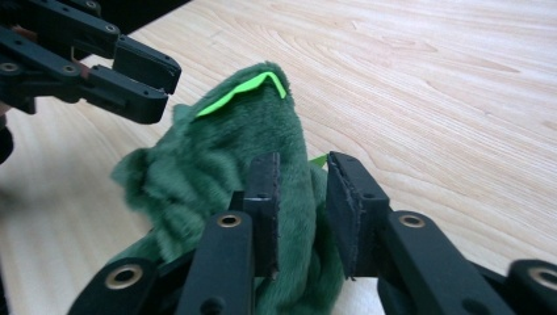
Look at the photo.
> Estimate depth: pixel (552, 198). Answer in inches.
6.9 inches
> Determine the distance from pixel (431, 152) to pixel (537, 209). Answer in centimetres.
6.9 centimetres
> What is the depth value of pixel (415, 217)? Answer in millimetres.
68 millimetres
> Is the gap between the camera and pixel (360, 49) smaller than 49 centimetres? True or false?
True
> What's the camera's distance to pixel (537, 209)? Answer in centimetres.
17.3 centimetres
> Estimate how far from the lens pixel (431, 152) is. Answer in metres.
0.213 metres
